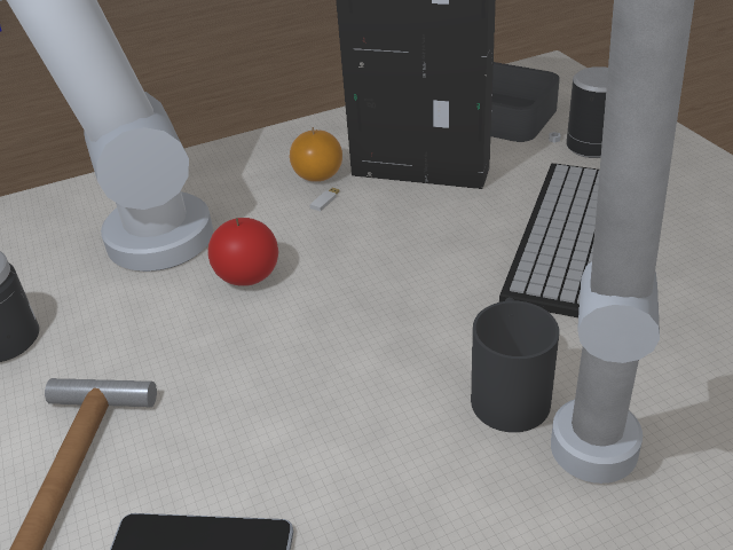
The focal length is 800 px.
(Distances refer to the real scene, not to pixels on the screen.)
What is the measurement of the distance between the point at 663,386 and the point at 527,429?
0.501 ft

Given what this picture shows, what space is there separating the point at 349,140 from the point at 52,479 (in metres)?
0.60

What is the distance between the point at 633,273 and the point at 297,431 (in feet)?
1.21

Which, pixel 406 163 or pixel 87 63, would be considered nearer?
pixel 87 63

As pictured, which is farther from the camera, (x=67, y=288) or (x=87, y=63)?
(x=67, y=288)

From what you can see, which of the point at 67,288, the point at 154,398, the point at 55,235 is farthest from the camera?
the point at 55,235

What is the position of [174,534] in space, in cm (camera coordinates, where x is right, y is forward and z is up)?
(-16.8, 70.3, -22.7)

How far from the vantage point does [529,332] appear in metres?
0.79

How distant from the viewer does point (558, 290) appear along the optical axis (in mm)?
910

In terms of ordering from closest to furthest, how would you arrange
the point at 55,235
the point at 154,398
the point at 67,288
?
1. the point at 154,398
2. the point at 67,288
3. the point at 55,235

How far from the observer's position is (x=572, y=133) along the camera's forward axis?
1.15 metres

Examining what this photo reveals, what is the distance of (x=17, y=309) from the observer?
882 mm

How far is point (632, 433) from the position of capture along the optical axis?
0.72 meters

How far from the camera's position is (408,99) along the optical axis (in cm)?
105.9

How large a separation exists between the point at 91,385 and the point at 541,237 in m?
0.55

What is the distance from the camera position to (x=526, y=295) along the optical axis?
2.993 feet

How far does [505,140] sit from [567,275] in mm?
350

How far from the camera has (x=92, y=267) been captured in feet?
3.38

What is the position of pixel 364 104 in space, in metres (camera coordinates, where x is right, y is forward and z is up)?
(-0.002, 1.083, 0.229)

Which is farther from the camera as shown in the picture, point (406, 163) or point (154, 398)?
point (406, 163)

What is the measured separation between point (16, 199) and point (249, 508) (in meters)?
0.68

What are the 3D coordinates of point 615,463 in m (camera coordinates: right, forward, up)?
(0.218, 0.704, -0.165)

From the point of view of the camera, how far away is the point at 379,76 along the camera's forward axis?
1050 mm
